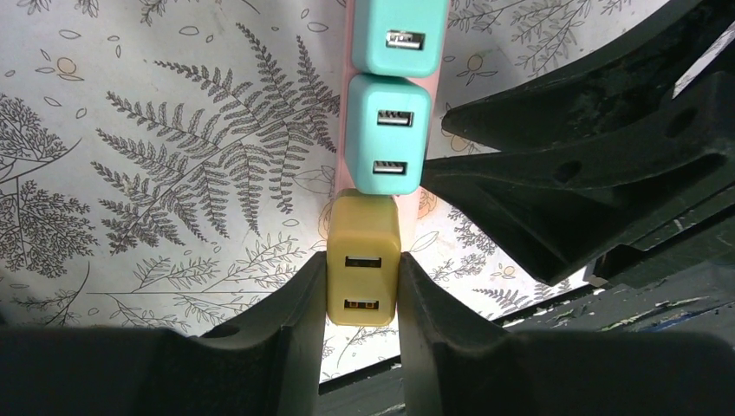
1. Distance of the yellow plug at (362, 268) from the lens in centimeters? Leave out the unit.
12.9
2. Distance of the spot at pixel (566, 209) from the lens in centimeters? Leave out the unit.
14.1
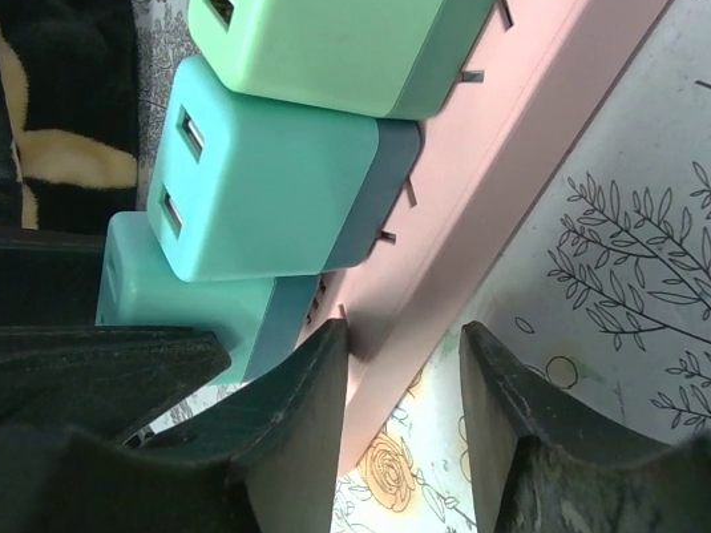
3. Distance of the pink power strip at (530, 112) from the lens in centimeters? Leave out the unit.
10.6
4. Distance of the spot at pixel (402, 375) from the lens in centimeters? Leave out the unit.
16.5
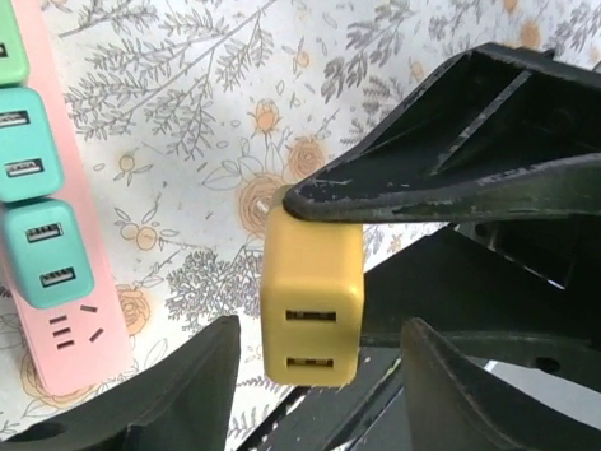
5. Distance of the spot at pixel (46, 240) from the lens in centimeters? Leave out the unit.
21.4
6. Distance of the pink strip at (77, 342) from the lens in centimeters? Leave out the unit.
26.4
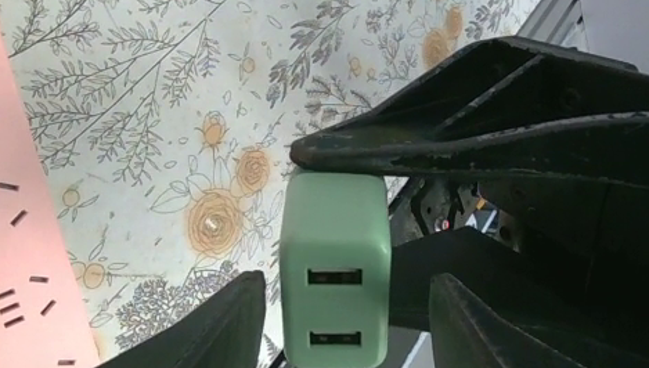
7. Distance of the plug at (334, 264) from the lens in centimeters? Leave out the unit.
13.5
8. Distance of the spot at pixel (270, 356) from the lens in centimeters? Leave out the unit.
40.1
